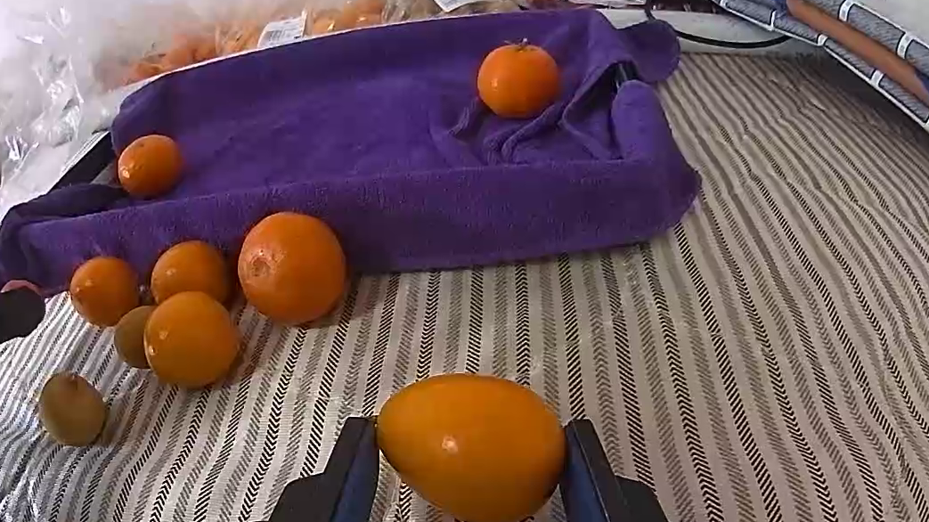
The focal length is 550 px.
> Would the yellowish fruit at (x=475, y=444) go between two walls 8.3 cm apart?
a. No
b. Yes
b.
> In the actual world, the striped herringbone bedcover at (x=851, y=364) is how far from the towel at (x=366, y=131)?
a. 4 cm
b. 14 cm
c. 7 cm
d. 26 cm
d.
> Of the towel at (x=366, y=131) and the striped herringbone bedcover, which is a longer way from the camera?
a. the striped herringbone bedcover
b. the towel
b.
